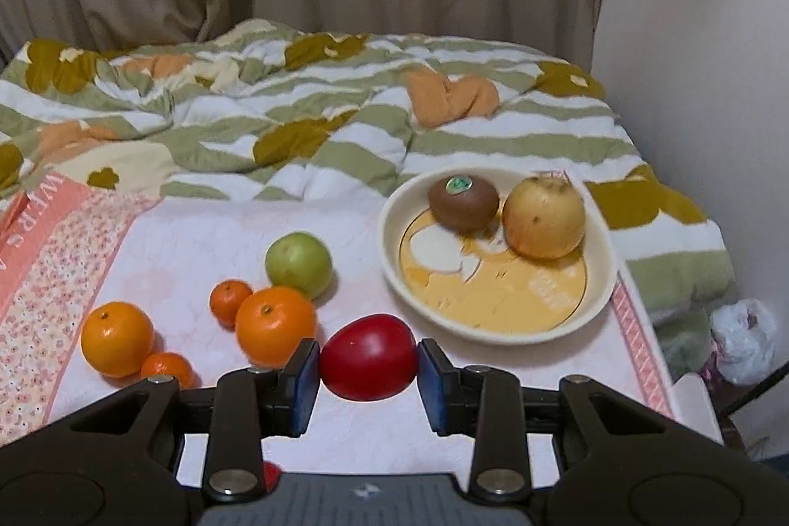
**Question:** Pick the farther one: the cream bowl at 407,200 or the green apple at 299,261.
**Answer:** cream bowl

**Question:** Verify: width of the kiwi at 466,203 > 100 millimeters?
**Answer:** No

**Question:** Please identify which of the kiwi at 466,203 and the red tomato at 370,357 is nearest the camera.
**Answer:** red tomato

